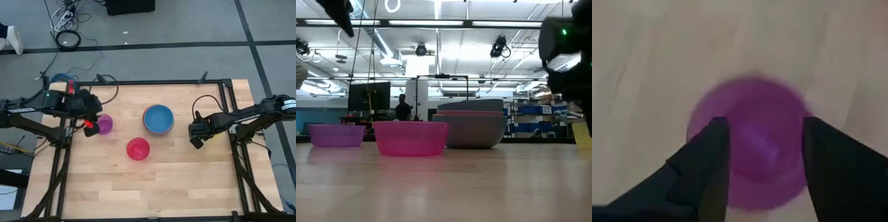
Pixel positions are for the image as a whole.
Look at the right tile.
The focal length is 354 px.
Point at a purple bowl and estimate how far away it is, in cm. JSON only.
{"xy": [751, 145], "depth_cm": 36.1}
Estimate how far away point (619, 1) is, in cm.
41.5
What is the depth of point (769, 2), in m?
0.37
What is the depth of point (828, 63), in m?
0.35
